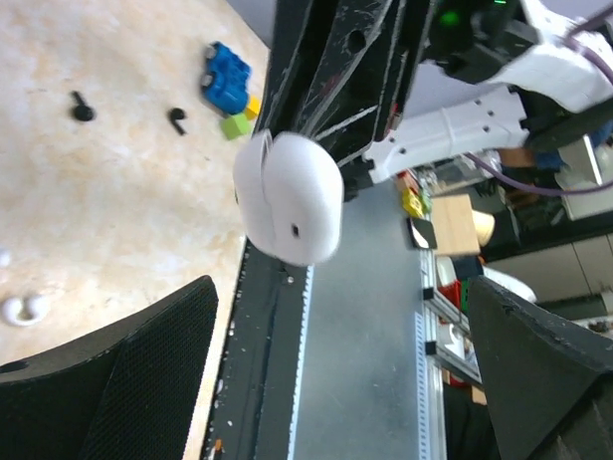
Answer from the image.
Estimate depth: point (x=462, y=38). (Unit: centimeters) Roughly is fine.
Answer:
28 cm
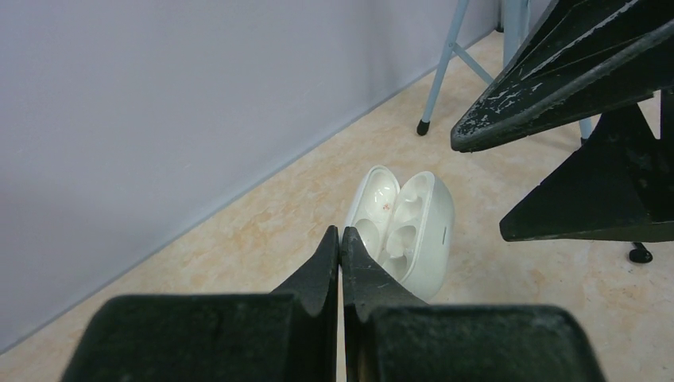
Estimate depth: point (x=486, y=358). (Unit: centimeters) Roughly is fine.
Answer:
3 cm
